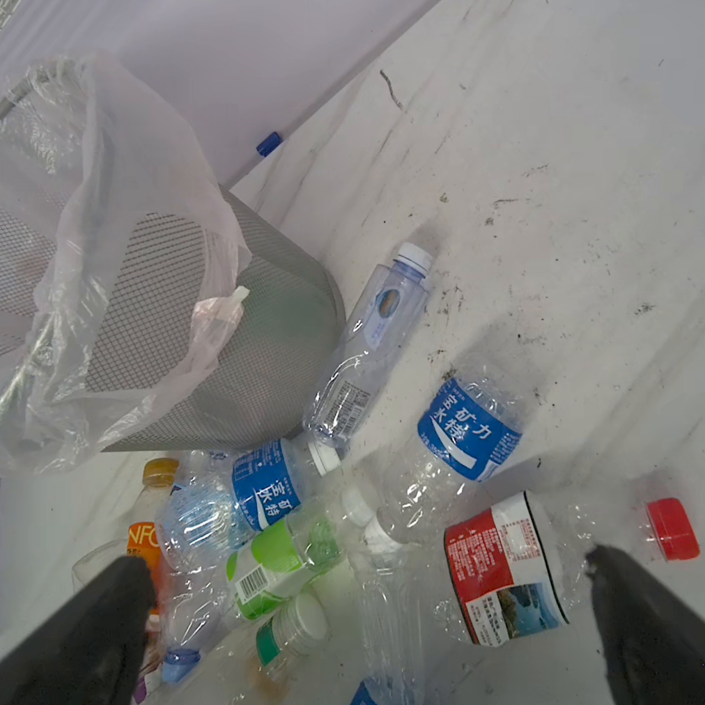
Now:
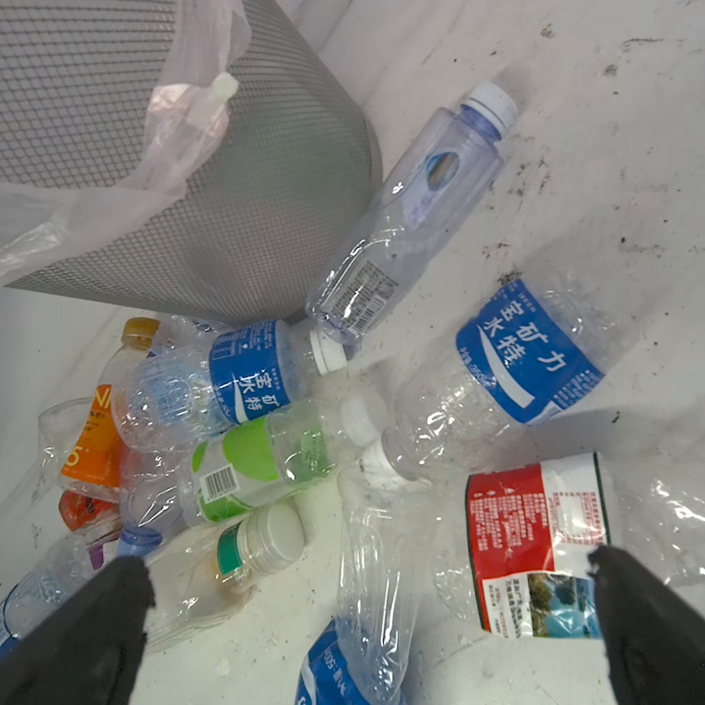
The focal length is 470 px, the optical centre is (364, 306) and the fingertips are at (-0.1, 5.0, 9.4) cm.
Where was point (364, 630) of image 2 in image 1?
[388, 677]
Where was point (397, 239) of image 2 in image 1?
[364, 361]
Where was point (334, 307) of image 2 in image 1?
[325, 420]
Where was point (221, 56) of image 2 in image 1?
[233, 271]
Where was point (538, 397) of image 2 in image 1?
[479, 459]
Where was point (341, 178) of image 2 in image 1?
[315, 321]
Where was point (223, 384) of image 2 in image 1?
[246, 499]
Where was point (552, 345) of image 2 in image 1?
[479, 420]
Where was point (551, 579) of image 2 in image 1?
[512, 590]
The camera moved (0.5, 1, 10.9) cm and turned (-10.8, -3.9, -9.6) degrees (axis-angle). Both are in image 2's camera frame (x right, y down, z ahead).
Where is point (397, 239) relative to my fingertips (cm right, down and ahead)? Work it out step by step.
In image 1: (364, 361)
Lens distortion: small, but non-square pixels can throw off triangulation
Depth ≈ 30.3 cm
Right of the camera ≈ 2.1 cm
Down from the camera ≈ -4.0 cm
Offset = (right, down, depth) − fingertips = (2.1, -4.0, 30.3) − (-0.1, 5.0, 9.4) = (2.2, -9.0, 20.9) cm
Would closing now pinch that exact spot? no
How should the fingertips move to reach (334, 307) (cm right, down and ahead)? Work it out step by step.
In image 1: (325, 420)
Lens distortion: small, but non-square pixels can throw off triangulation
Depth ≈ 31.5 cm
Right of the camera = (x − centre x) × depth / focal length = (334 − 364) × 31.5 / 470 = -2.0 cm
Down from the camera = (y − centre y) × depth / focal length = (307 − 306) × 31.5 / 470 = 0.1 cm
Offset = (right, down, depth) − fingertips = (-2.0, 0.1, 31.5) − (-0.1, 5.0, 9.4) = (-1.9, -4.9, 22.1) cm
Would closing now pinch that exact spot? no
